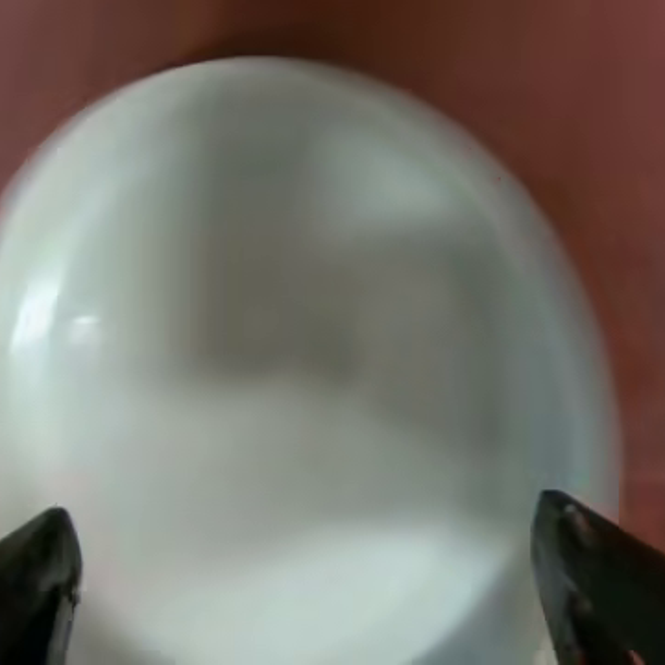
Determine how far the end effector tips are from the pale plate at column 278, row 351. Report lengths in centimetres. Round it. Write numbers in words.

eight centimetres

